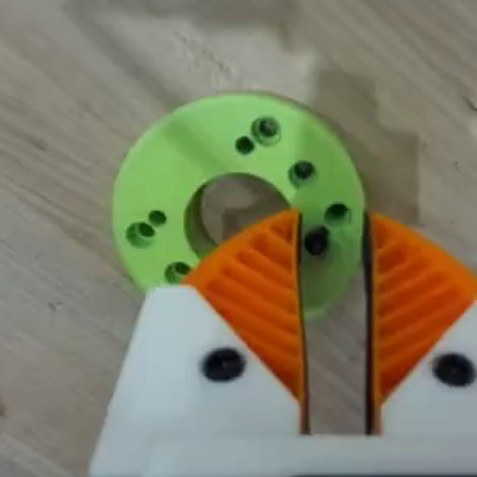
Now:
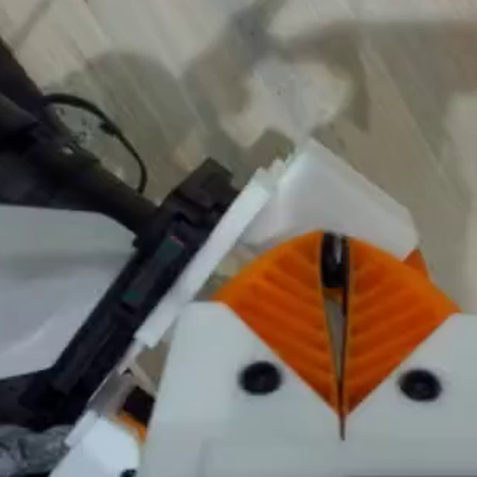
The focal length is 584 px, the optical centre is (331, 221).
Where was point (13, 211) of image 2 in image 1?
out of view
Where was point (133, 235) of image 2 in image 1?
moved
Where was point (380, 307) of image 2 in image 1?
on the gripper
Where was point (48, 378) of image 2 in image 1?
out of view
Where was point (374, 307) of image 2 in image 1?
on the gripper
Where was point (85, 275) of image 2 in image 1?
out of view
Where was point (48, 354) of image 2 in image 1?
out of view
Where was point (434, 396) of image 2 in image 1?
on the gripper
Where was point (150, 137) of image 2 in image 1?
out of view
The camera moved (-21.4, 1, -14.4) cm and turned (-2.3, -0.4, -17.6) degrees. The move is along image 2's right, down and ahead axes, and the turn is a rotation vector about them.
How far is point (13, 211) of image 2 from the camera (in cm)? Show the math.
In image 1: out of view, so can't triangulate
Depth by eye ≈ 16.6 cm
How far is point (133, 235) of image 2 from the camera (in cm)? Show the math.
In image 1: it moved, so can't triangulate
Depth by eye ≈ 20.0 cm
